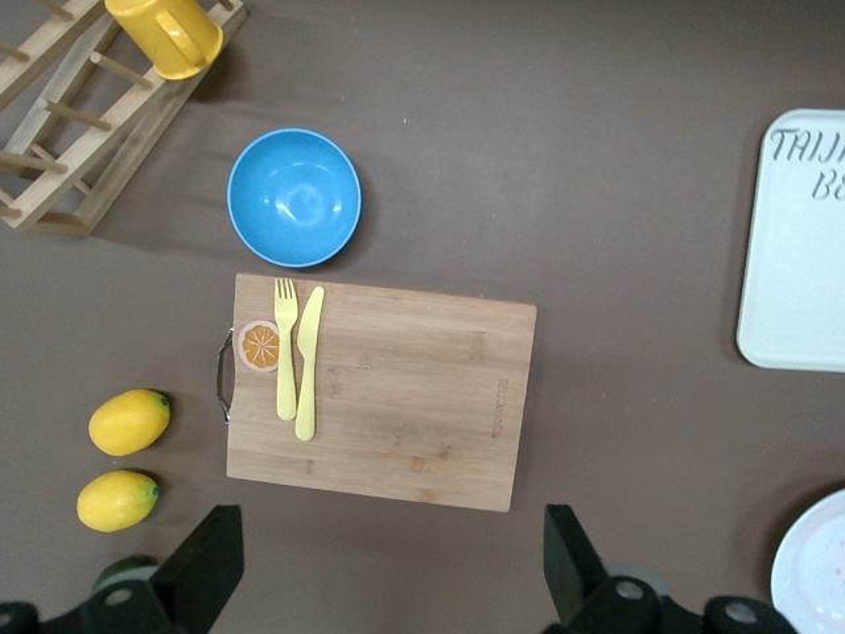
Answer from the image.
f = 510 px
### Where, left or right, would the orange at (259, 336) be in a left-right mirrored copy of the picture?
Right

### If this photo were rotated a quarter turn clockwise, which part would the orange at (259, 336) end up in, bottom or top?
Top

